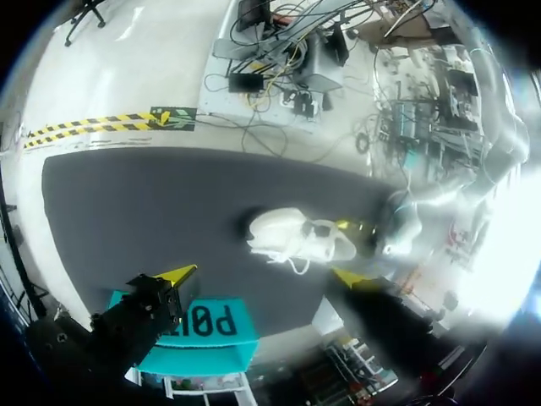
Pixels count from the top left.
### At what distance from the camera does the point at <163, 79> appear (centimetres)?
75.1

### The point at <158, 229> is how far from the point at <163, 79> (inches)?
38.8

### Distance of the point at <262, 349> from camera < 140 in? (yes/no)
Yes

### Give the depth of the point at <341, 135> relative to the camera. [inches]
51.5

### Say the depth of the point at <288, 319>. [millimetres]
616

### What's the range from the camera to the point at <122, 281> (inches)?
13.2

